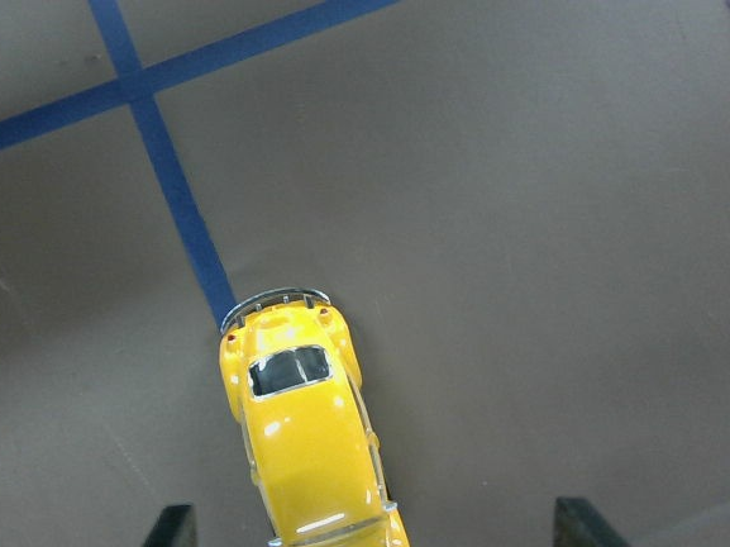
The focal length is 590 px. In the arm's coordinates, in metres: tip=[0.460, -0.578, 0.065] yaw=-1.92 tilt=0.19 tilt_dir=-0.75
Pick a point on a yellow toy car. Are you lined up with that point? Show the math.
Yellow toy car: at (290, 366)
Where the gripper would land: (360, 492)
Gap right in the picture ~ -0.021 m
Gap up in the picture ~ 0.040 m
Picture right, in the arm's axes = (cos(yaw), sin(yaw)) = (cos(-1.92), sin(-1.92)) = (-0.342, -0.940)
Picture up, in the arm's axes = (-sin(yaw), cos(yaw)) = (0.940, -0.342)
Move = gap right * picture right + gap up * picture up = -0.021 * (-0.342, -0.940) + 0.040 * (0.940, -0.342) = (0.045, 0.006) m
Goal = tip + move = (0.460, -0.578) + (0.045, 0.006) = (0.505, -0.572) m
Distance to move = sqrt(0.045**2 + 0.006**2) = 0.045 m
Lined up (within 0.02 m)? 0.045 >= 0.02, so no
